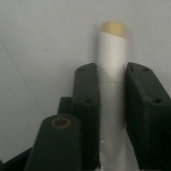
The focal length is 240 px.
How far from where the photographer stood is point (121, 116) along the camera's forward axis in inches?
3.58

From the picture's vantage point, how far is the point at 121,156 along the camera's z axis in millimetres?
89

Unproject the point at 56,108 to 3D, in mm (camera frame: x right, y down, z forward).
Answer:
(-13, 10, 112)

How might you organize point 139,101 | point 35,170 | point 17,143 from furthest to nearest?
point 17,143
point 139,101
point 35,170

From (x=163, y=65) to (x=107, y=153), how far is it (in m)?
0.051

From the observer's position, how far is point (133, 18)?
118 mm

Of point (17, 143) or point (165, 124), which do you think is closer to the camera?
point (165, 124)

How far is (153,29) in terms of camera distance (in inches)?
4.60

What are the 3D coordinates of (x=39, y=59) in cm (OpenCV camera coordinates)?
(-2.2, -1.3, 11.7)

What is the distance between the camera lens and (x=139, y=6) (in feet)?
0.391

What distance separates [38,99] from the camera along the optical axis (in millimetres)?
113

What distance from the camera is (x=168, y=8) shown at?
0.119 m

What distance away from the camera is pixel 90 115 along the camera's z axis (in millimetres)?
74

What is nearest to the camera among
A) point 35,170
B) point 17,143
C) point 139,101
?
point 35,170

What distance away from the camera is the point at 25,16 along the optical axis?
12.1 cm

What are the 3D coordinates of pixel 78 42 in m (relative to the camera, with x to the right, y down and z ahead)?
(-0.003, -0.021, 0.117)

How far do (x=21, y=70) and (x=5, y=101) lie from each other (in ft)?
0.054

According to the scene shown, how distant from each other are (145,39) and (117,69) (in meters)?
0.033

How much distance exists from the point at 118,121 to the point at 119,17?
0.180 feet

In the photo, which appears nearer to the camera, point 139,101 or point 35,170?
point 35,170

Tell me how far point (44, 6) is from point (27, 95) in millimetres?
45

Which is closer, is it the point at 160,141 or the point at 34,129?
the point at 160,141

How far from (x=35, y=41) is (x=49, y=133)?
64 millimetres
